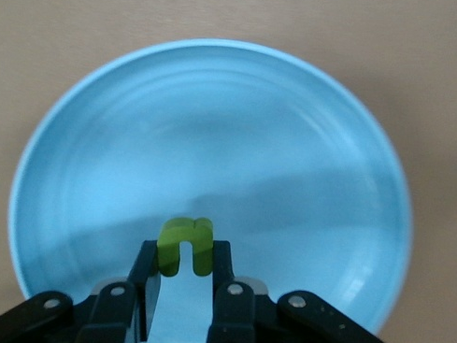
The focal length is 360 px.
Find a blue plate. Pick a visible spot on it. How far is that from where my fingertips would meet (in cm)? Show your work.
Where the fingertips would meet: at (184, 261), depth ≈ 16.4 cm
Blue plate: at (228, 132), depth ≈ 18.8 cm
Forward = object depth − fingertip depth = 18.8 − 16.4 = 2.4 cm
Right of the fingertips ≈ 2.1 cm
Down from the fingertips ≈ -5.8 cm
Straight-line distance = √(forward² + right² + down²) = √(2.4² + 2.1² + (-5.8)²) = 6.6 cm
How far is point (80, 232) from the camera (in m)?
0.195
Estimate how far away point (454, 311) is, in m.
0.210
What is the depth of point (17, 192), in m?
0.174
